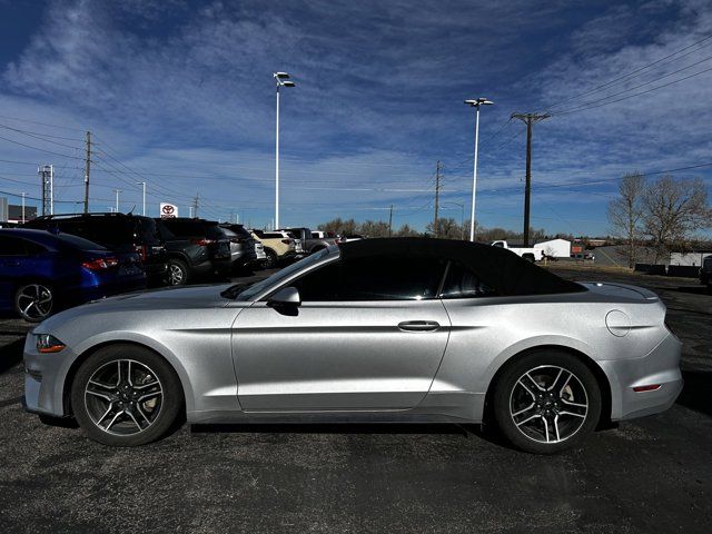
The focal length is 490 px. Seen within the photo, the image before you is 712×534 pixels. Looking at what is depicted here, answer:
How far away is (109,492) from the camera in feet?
9.23

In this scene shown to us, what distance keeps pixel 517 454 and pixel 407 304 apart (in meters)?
1.28

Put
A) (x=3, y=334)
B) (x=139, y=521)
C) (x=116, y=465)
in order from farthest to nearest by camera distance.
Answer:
(x=3, y=334) > (x=116, y=465) > (x=139, y=521)

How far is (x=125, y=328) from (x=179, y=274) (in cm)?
955

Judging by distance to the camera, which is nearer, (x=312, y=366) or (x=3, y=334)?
(x=312, y=366)

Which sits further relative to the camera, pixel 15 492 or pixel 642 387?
pixel 642 387

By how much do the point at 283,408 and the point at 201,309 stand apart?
2.88ft

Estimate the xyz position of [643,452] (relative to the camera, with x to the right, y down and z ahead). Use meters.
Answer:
(2.04, 1.31, 3.46)

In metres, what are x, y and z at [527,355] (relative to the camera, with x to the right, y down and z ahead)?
(1.17, 0.60, 3.32)

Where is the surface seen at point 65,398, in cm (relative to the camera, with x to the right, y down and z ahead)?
(-198, 90, 333)

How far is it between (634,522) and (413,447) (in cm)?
138

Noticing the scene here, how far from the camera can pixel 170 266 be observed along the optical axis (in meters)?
12.2

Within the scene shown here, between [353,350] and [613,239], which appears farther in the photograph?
[613,239]

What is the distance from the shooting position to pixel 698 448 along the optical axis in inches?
138

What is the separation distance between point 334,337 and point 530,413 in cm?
145

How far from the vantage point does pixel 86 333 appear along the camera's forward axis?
3301mm

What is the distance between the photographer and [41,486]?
287 cm

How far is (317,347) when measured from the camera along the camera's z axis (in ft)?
10.6

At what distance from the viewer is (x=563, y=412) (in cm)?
336

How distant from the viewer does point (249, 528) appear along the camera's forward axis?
2.49 meters

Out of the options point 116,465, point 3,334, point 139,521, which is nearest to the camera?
point 139,521

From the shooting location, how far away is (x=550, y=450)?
3.35 m

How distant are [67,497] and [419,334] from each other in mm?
2280
